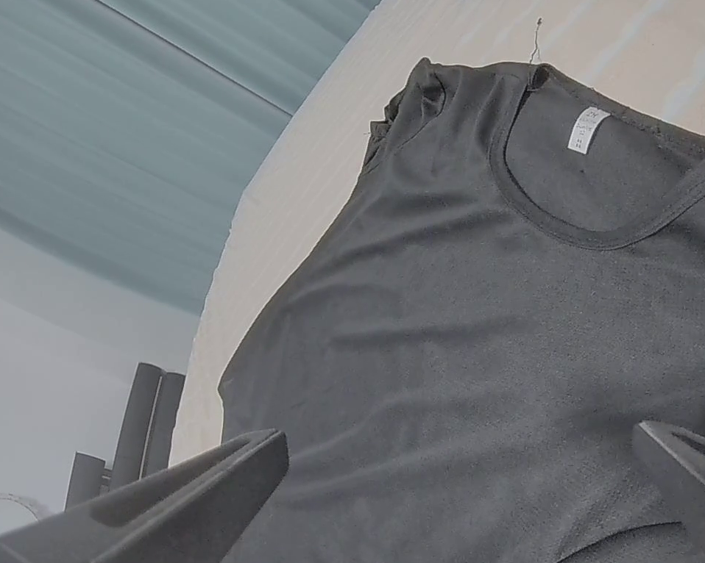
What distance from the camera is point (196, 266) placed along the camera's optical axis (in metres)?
2.475

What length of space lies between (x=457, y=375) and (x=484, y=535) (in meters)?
0.091

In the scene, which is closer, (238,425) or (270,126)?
(238,425)

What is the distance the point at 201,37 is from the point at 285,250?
1.387m

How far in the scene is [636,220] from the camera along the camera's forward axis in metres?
0.148

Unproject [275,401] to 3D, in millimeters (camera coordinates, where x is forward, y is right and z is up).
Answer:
(435, -89, -135)

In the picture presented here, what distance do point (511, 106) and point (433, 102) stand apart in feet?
0.377

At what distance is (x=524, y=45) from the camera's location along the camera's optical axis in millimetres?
281

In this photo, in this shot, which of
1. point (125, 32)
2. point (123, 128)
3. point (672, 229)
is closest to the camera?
point (672, 229)

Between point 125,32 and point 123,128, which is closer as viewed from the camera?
point 125,32

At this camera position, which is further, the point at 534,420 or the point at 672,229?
the point at 534,420

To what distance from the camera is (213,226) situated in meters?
2.238

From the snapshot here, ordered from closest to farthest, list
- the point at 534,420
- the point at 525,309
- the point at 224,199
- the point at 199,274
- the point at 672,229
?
1. the point at 672,229
2. the point at 534,420
3. the point at 525,309
4. the point at 224,199
5. the point at 199,274

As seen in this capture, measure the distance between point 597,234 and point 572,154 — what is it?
0.205 feet

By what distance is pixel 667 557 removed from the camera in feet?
0.293

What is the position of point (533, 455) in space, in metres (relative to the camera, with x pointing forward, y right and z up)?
(0.159, 0.081, -0.084)

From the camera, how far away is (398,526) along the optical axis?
21.7 centimetres

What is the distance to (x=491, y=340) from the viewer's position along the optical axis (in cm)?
20.8

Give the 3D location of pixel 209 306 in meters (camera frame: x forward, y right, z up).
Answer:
(1.193, -0.444, -0.081)

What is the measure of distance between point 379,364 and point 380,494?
9.3 centimetres

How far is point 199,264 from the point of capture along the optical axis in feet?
8.096

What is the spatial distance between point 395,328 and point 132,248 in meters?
2.479

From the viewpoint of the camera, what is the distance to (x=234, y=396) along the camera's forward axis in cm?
58.3
